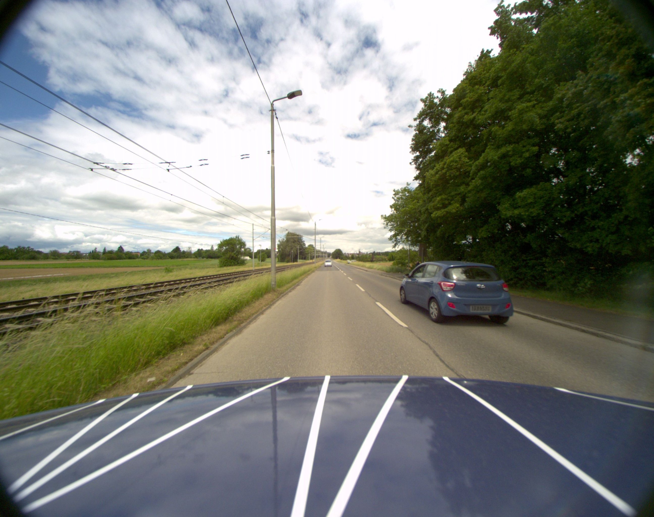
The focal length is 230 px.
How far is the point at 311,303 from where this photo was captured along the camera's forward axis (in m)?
8.94

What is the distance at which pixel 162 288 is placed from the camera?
14075 mm

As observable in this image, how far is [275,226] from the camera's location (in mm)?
10416

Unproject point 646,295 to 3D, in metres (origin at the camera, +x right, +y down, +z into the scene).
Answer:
(11.60, 1.25, 8.36)

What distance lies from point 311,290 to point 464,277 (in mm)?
8926

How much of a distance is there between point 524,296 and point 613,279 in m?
9.06

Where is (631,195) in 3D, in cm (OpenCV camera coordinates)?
(839, -181, 635)

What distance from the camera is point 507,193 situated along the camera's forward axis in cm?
1016

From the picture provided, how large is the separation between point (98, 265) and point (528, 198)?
11083 cm

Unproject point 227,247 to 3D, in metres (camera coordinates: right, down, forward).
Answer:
(-27.71, -3.82, 63.18)

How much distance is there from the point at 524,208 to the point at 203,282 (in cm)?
1898

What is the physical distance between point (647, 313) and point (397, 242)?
54.8ft

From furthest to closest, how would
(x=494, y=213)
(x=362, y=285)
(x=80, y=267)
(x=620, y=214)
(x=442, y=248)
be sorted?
1. (x=80, y=267)
2. (x=442, y=248)
3. (x=362, y=285)
4. (x=494, y=213)
5. (x=620, y=214)

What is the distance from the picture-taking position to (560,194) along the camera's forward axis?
25.5 ft

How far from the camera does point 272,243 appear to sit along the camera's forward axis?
1024cm

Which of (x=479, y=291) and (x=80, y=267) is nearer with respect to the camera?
(x=479, y=291)

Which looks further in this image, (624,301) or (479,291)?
(624,301)

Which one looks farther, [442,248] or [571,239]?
[442,248]

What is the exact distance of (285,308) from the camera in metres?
8.17

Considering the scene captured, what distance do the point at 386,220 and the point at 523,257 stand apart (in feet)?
43.6

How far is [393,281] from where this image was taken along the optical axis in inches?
672

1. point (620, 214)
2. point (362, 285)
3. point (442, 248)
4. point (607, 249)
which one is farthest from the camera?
point (442, 248)

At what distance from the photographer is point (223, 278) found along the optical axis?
20819 mm
